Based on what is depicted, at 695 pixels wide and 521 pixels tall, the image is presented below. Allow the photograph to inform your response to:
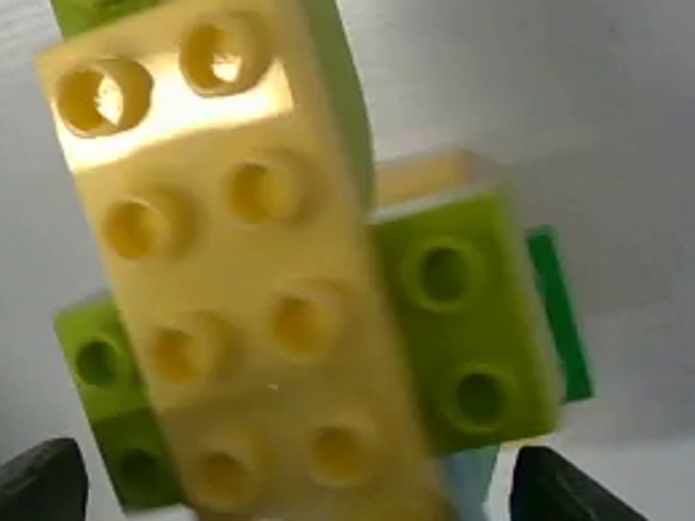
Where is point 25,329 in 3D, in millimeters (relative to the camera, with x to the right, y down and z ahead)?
(-79, 17, 254)

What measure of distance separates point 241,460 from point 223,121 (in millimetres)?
40

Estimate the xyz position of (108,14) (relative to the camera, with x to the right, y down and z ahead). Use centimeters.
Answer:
(-2.9, -3.0, 12.9)

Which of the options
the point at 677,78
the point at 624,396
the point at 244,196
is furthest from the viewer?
the point at 624,396

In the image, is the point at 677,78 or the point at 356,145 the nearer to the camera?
the point at 356,145

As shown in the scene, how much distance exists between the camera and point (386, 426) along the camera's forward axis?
123 millimetres

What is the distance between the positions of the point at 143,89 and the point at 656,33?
0.112m

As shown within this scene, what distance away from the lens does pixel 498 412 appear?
0.414 feet

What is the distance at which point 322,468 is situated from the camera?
0.124m

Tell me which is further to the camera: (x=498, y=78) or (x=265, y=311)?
(x=498, y=78)

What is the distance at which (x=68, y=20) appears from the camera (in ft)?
0.430

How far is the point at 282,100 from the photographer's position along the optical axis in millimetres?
116

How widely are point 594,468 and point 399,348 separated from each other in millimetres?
116

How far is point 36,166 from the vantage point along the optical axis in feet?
0.787

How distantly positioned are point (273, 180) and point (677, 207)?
4.33 inches

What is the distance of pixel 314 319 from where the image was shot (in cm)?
12.3

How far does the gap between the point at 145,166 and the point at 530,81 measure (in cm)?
10.4

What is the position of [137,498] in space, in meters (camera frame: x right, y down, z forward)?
(-0.028, 0.032, 0.136)

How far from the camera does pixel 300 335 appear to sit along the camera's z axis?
0.123 meters

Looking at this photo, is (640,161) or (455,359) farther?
(640,161)

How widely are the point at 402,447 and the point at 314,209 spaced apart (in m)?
0.030

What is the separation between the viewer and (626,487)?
0.731 ft

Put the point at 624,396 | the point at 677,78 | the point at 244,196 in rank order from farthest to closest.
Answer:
1. the point at 624,396
2. the point at 677,78
3. the point at 244,196
